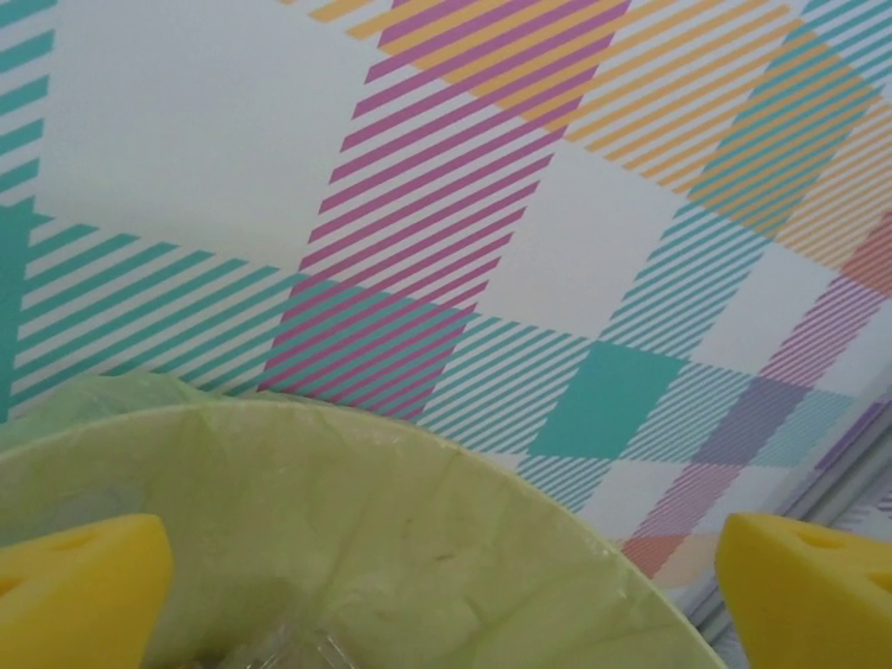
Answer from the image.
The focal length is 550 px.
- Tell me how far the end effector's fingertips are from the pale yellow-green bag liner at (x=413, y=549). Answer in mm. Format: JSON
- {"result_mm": 171}
